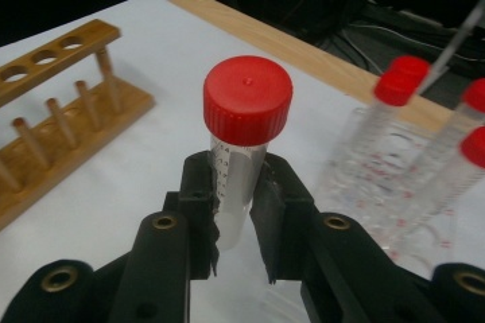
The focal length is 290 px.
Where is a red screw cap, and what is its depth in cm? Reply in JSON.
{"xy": [474, 144], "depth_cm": 14.2}
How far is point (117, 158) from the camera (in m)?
0.295
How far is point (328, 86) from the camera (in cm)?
36.9
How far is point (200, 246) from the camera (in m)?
0.078
